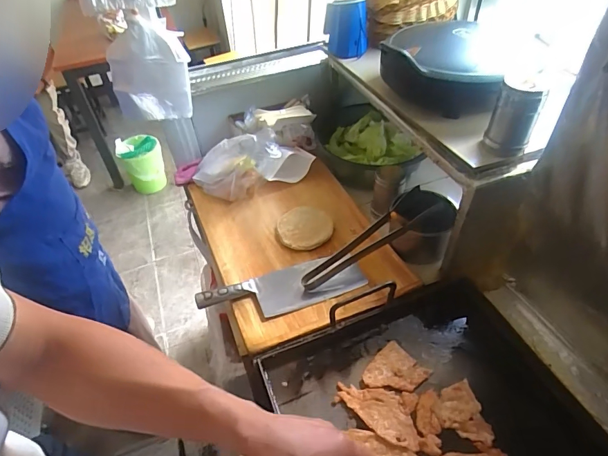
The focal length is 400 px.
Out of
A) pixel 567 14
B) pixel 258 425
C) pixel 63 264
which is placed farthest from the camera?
pixel 567 14

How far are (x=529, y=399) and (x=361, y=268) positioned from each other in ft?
1.052

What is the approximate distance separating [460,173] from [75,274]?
83.9 centimetres

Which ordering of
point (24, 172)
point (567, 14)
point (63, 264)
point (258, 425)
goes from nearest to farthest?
point (258, 425)
point (24, 172)
point (63, 264)
point (567, 14)

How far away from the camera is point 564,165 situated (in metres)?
0.589

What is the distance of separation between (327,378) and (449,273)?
0.326m

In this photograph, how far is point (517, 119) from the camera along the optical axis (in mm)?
585

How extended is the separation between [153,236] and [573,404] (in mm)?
1858

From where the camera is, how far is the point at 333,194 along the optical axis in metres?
0.911

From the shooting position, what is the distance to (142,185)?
7.672ft

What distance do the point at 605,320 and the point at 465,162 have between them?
31.2 cm

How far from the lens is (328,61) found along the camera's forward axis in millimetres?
962

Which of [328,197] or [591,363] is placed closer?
[591,363]

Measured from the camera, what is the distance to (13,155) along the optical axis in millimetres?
692

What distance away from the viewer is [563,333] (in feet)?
2.284

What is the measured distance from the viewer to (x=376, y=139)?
39.44 inches

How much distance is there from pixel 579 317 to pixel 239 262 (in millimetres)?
591

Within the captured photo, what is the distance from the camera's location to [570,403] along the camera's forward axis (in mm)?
606

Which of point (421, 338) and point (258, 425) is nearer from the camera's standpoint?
point (258, 425)

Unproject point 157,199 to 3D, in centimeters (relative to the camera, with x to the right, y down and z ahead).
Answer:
(-87.2, -17.2, 230.7)

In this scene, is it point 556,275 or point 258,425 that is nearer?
point 258,425

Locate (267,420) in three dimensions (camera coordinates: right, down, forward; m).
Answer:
(-0.038, 0.193, 0.404)

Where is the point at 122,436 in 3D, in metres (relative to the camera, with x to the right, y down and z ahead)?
(-0.605, 0.694, 1.312)
